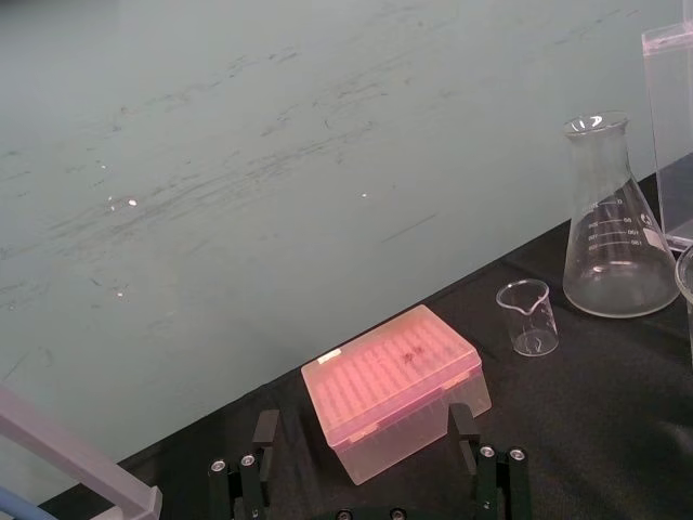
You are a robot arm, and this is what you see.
pixel [522, 80] depth	693mm
farther from camera (pixel [225, 20] vs pixel [580, 209])	pixel [225, 20]
distant one of pixel [122, 304], pixel [595, 455]	pixel [122, 304]
farther item, pixel [106, 290] vs pixel [330, 462]	pixel [106, 290]
distance between pixel [225, 20] and pixel [522, 80]	464mm
